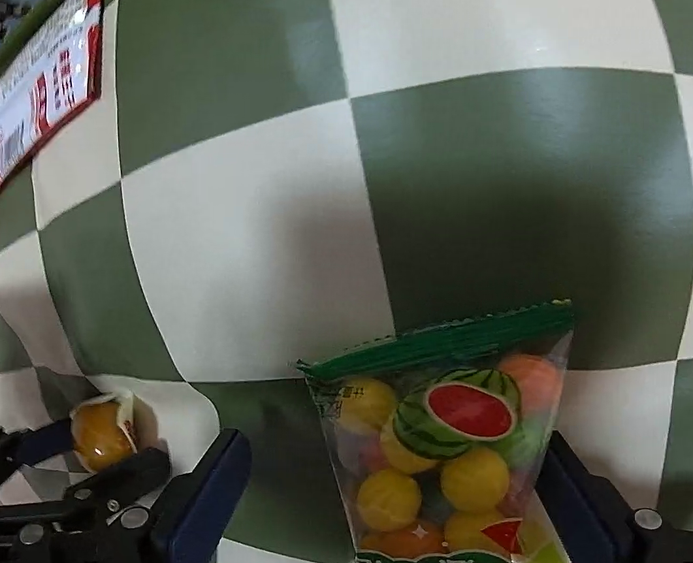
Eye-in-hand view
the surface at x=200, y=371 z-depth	130 millimetres.
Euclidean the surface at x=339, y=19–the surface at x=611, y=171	75 millimetres.
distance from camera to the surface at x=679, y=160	65 millimetres.
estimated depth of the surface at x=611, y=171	72 millimetres.
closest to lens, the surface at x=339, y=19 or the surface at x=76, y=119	The surface at x=339, y=19.
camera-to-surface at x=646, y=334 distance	77 millimetres.
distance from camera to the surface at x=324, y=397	92 millimetres.
